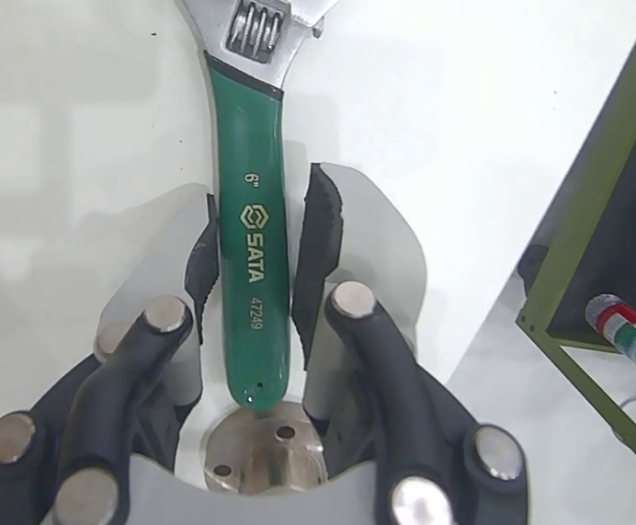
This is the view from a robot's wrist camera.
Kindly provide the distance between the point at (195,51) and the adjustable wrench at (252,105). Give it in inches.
About 0.8 in, straight-line.
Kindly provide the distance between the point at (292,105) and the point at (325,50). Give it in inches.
About 0.6 in, straight-line.
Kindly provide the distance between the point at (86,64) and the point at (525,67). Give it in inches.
About 4.5 in, straight-line.
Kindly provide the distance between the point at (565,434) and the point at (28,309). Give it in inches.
About 47.5 in, straight-line.
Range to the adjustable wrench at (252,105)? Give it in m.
About 0.105 m from the camera.
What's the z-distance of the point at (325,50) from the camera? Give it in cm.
I'd estimate 10.6 cm.
